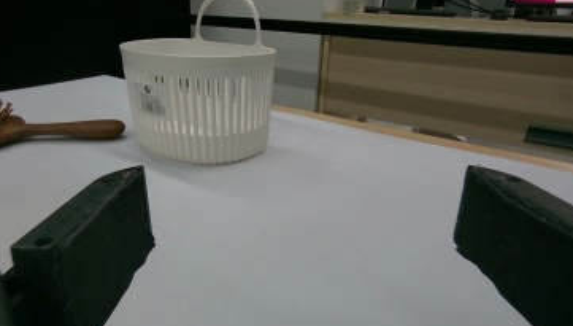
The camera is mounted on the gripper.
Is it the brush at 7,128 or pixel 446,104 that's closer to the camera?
The brush at 7,128 is closer to the camera.
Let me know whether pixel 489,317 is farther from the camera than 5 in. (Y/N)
Y
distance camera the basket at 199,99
11.5 in from the camera.
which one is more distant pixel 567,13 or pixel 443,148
Pixel 567,13 sits farther back.
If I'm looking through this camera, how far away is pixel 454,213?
10.6 in from the camera.
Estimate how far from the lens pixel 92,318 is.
Looks like 2.6 in.
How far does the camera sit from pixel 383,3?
The camera is 75.8 in from pixel 383,3.
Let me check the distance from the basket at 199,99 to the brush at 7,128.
Estimated: 8.8 in.
